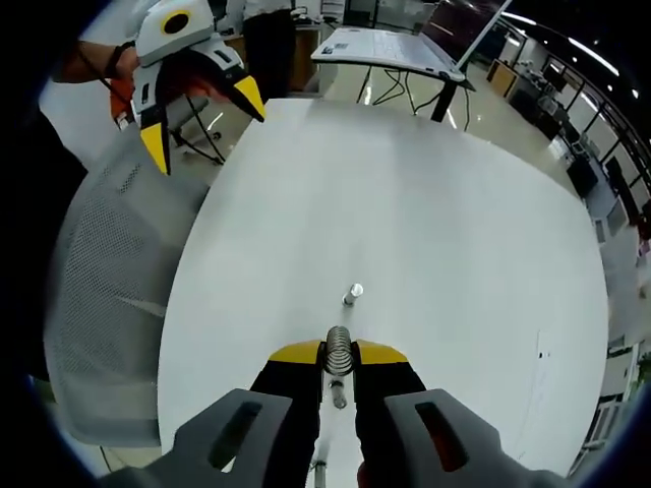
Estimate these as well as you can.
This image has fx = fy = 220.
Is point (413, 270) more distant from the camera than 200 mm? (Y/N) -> Y
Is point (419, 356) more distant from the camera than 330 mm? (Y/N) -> N
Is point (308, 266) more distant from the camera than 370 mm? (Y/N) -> N
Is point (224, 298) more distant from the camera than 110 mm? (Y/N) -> Y
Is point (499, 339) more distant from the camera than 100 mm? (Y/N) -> Y
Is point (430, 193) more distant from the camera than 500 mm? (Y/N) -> N
